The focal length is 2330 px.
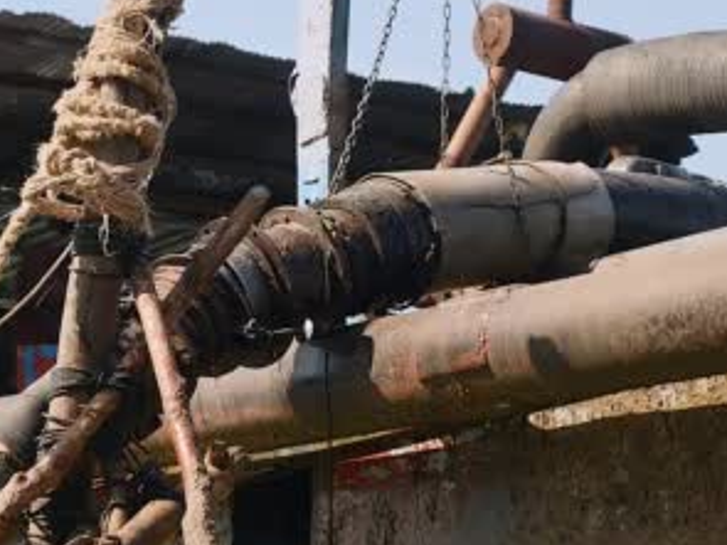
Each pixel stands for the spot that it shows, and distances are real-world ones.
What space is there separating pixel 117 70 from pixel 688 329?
52.0 inches

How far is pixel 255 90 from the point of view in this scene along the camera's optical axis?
12008 millimetres

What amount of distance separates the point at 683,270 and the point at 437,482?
46.7 inches

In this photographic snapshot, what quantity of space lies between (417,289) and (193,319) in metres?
0.84

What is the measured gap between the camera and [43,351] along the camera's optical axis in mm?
13578

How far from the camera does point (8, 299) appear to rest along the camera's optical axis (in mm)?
15667

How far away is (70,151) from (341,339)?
1201 mm

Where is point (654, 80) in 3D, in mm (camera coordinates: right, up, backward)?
(1033, 684, -8367)

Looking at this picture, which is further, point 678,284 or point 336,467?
point 336,467

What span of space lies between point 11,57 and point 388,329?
582cm

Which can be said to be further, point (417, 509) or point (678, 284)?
point (417, 509)

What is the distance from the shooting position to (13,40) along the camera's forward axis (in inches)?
428

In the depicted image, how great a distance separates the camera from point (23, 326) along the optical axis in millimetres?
13881

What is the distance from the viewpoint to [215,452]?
4.63 meters

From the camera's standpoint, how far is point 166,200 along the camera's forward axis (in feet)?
43.1

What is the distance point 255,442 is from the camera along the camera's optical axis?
239 inches

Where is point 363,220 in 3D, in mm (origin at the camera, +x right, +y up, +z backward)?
(0, 131, -5884)

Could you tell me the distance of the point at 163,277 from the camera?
17.4 ft

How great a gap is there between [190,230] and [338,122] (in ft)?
16.5

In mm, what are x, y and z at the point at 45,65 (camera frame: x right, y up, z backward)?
(-1551, 1012, -11295)
